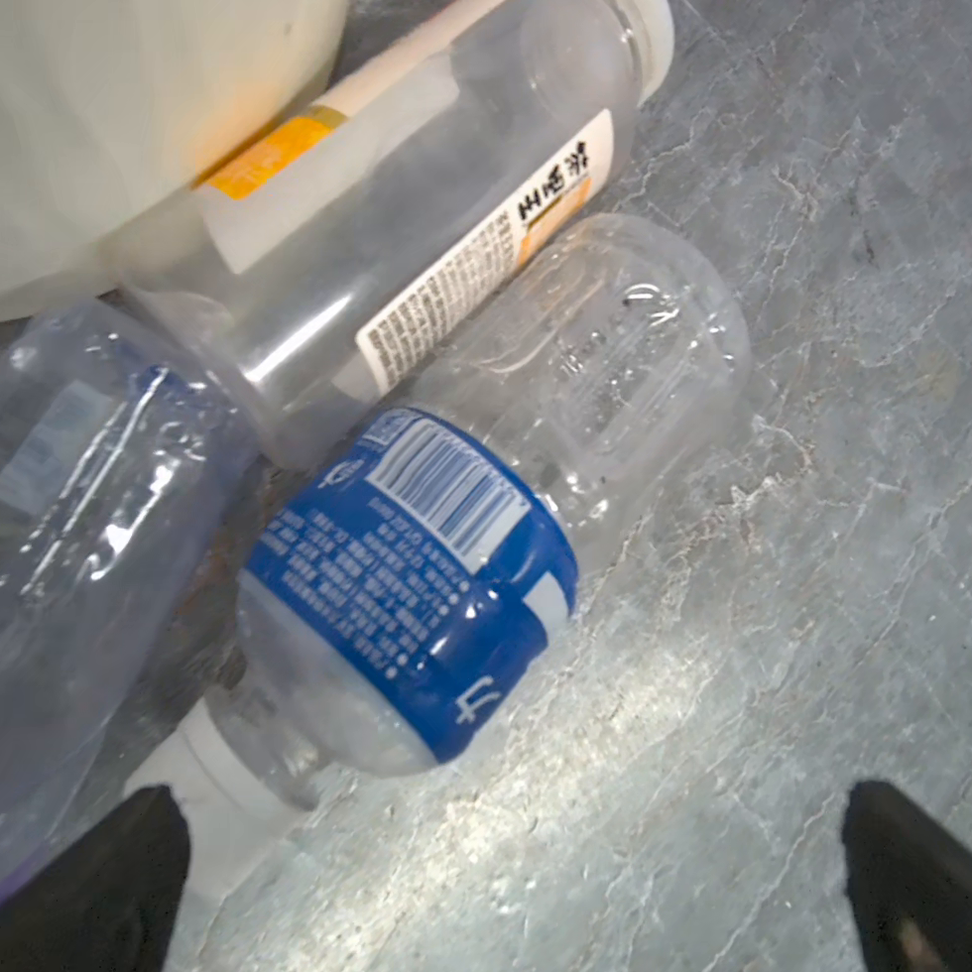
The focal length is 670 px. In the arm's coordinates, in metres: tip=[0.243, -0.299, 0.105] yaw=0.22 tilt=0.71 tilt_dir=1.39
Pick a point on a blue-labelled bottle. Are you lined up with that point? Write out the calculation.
Blue-labelled bottle: pixel (424, 583)
Where the gripper would land if it went straight down: (437, 766)
Gap right in the image ≈ -0.005 m
Gap up in the image ≈ 0.032 m
Image right, in the arm's axes = (cos(yaw), sin(yaw)) = (cos(0.22), sin(0.22)) = (0.976, 0.218)
Image up, in the arm's axes = (-sin(yaw), cos(yaw)) = (-0.218, 0.976)
Move = gap right * image right + gap up * image up = -0.005 * (0.976, 0.218) + 0.032 * (-0.218, 0.976) = (-0.012, 0.030) m
New position = tip + move = (0.243, -0.299) + (-0.012, 0.030) = (0.231, -0.269) m
Length of the move = sqrt((-0.012)^2 + 0.030^2) = 0.032 m
Lined up (within 0.02 m)? 0.032 >= 0.02, so no
